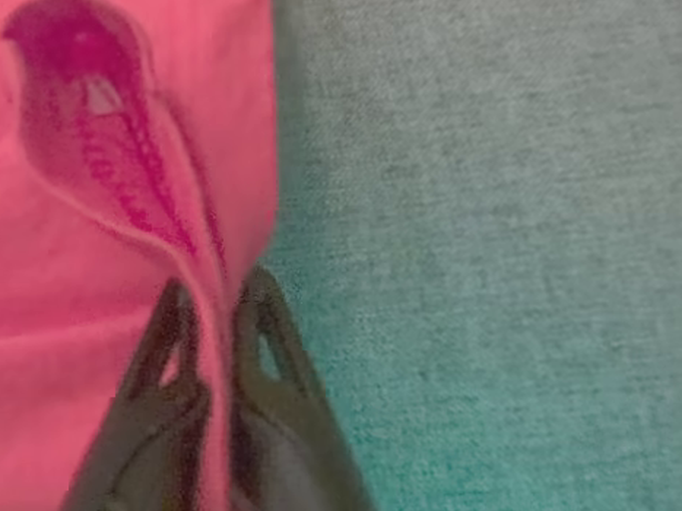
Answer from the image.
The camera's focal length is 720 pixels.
(1) So how far away from us is the spot at (659,57) in this picture? Round it.
Solution: 6 inches
(2) So how far away from us is the spot at (492,387) in this picture? Round it.
Solution: 5 inches
(3) So how far away from us is the spot at (411,9) in this picture? Round it.
Solution: 6 inches
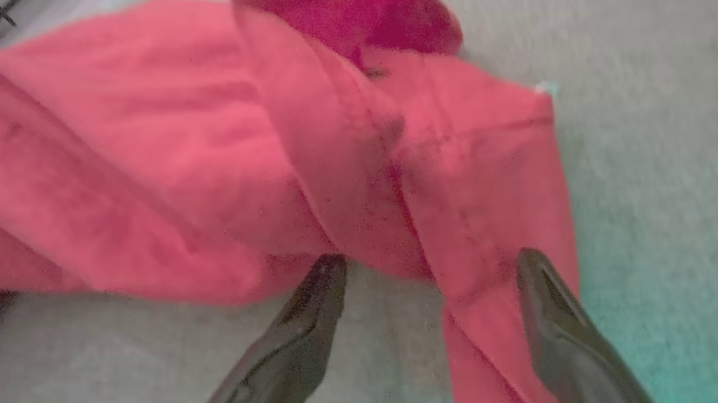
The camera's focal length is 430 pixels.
(4) So how far away from us is the spot at (643,308) in this picture? Round it.
Solution: 4 inches
(5) So how far away from us is the spot at (423,257) in this picture? Round it.
Solution: 4 inches
(6) So how far away from us is the spot at (468,345) in this picture? Round it.
Solution: 4 inches
